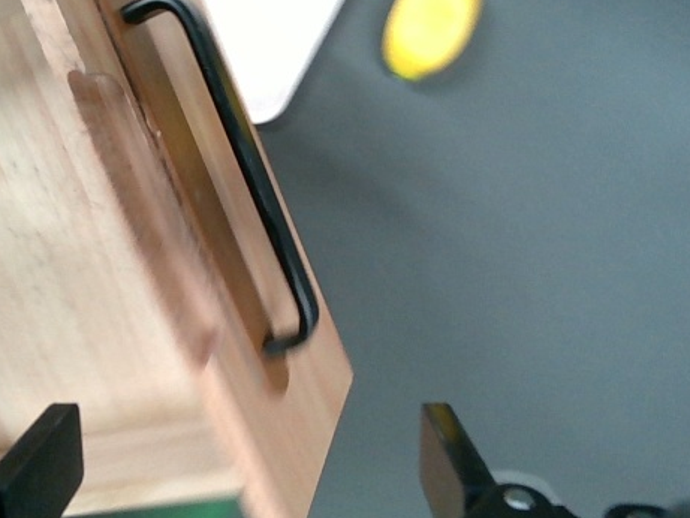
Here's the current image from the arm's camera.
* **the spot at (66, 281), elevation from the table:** 9.6 in.
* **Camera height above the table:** 19.4 in.
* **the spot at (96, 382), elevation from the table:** 9.7 in.
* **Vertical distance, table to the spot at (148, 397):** 9.7 in.
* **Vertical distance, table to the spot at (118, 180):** 13.9 in.
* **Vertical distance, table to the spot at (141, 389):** 9.7 in.
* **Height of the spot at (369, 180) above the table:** 0.0 in.
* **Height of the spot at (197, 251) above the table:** 13.0 in.
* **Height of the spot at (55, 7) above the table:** 13.8 in.
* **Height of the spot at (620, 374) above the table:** 0.0 in.
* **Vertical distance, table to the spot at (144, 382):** 9.7 in.
